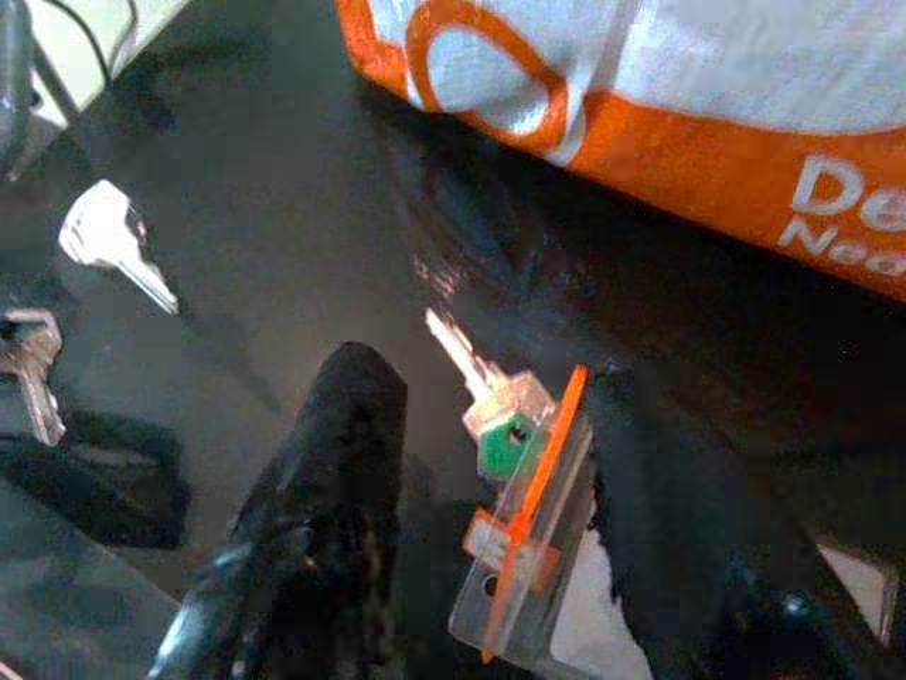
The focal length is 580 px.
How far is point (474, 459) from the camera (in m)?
0.155
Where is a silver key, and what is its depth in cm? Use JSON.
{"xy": [26, 357], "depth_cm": 16.8}
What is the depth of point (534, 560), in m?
0.137
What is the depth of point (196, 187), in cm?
19.2
